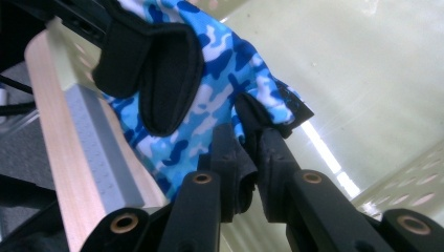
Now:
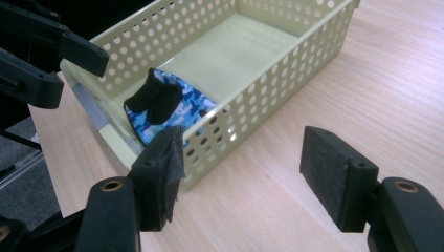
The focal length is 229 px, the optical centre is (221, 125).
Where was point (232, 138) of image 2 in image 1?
hidden
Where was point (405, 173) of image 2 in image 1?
out of view
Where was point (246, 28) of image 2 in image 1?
out of view
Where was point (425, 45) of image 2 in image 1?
out of view
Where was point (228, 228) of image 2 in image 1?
out of view
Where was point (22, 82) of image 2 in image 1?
moved
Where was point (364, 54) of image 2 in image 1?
out of view
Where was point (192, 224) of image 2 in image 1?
out of view
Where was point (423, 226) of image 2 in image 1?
on the gripper
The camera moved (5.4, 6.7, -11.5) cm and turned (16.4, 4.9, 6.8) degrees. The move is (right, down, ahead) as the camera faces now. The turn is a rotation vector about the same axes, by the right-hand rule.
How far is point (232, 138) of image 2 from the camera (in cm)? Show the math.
Same point in image 1: hidden, so can't triangulate
Estimated depth ≈ 22.8 cm
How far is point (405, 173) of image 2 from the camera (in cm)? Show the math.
Same point in image 1: out of view, so can't triangulate
Estimated depth ≈ 19.8 cm
